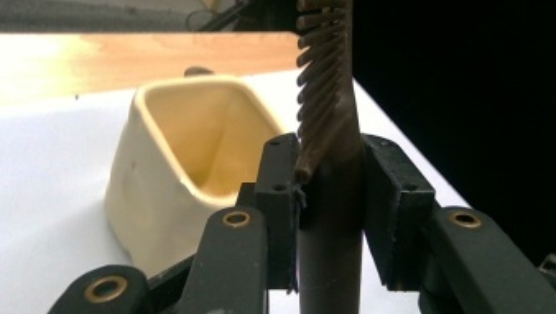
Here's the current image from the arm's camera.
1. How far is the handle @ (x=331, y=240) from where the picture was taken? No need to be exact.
~9 cm
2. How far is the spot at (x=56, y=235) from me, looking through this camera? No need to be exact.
~23 cm
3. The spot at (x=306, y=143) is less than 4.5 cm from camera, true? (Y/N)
N
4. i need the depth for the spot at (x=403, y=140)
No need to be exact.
~53 cm
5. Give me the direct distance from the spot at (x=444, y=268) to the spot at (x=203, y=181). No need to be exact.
~24 cm
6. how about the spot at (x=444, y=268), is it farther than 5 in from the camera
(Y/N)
N
